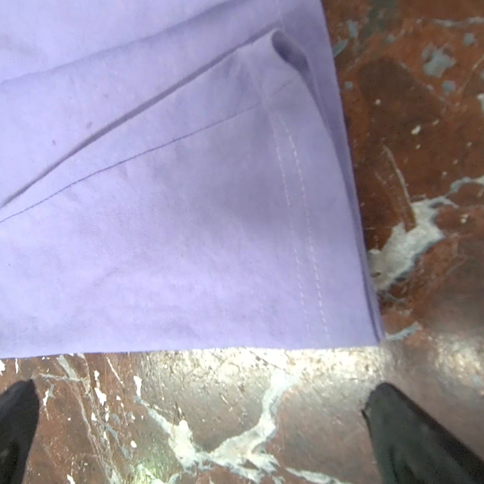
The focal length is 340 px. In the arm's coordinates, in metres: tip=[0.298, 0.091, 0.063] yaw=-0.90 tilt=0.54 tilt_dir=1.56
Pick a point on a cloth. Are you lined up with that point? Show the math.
Cloth: pixel (59, 167)
Going straight down, the gripper lands at: (244, 321)
Error right in the picture ≈ -0.094 m
Error up in the picture ≈ 0.057 m
Picture right, in the arm's axes = (cos(yaw), sin(yaw)) = (cos(-0.90), sin(-0.90)) = (0.622, -0.783)
Picture up, in the arm's axes = (-sin(yaw), cos(yaw)) = (0.783, 0.622)
Move = error right * picture right + error up * picture up = -0.094 * (0.622, -0.783) + 0.057 * (0.783, 0.622) = (-0.014, 0.109) m
Goal = tip + move = (0.298, 0.091) + (-0.014, 0.109) = (0.284, 0.200) m
Distance to move = sqrt((-0.014)^2 + 0.109^2) = 0.110 m
Lined up (within 0.02 m)? 0.110 >= 0.02, so no
